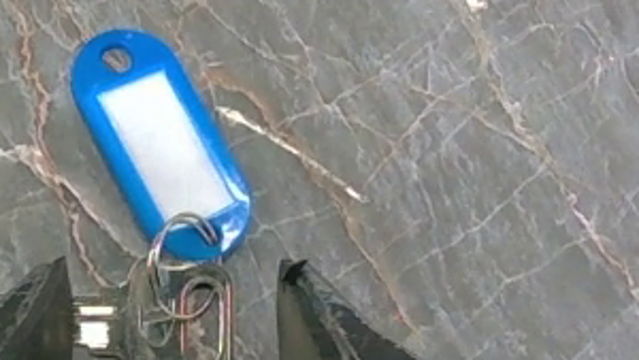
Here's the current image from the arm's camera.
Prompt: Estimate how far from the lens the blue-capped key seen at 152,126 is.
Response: roughly 170 mm

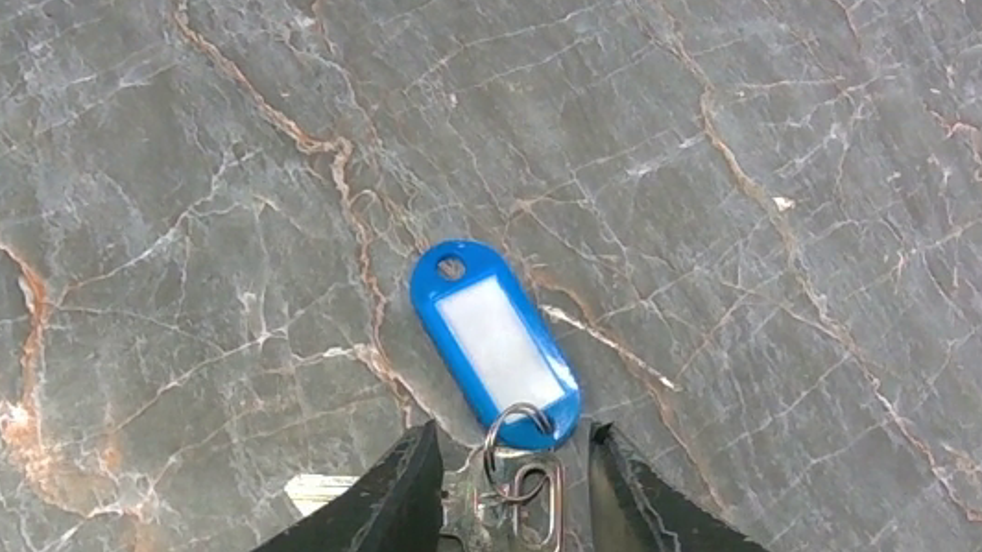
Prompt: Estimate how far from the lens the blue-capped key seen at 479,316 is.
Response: roughly 160 mm

